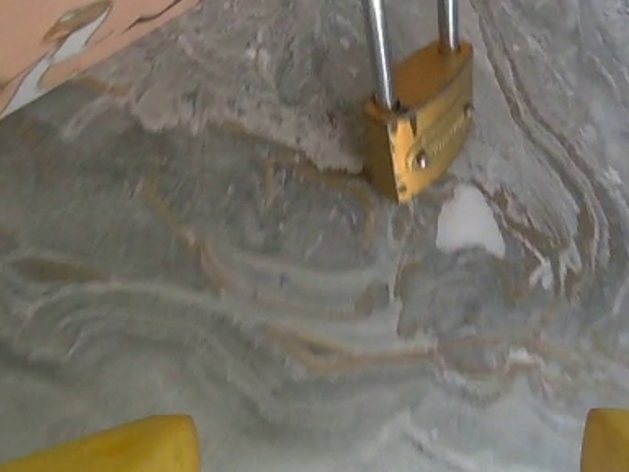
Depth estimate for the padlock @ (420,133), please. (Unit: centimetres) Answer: 13.2
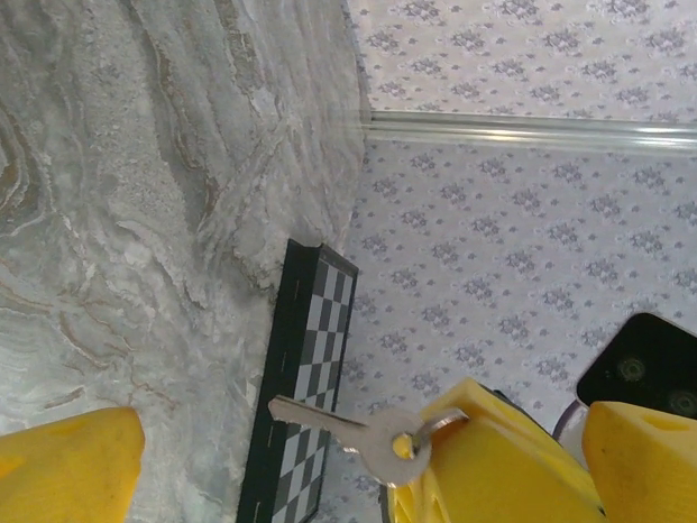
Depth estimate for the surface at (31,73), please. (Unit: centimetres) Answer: 20.4
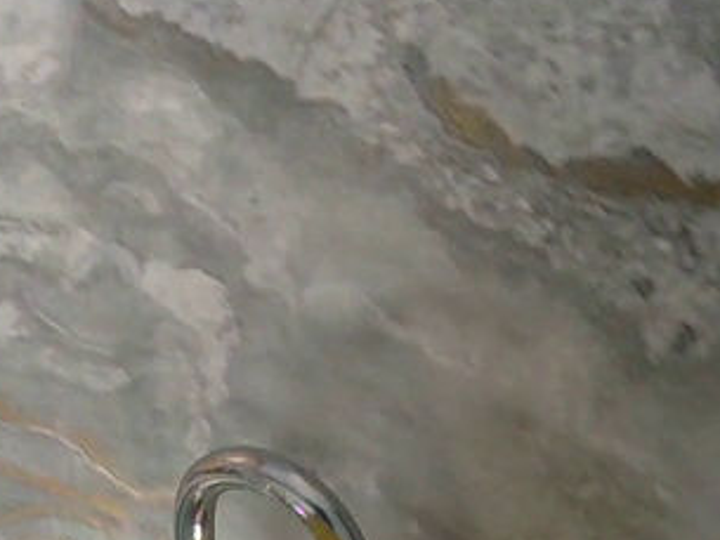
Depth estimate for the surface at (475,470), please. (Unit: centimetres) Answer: 10.5
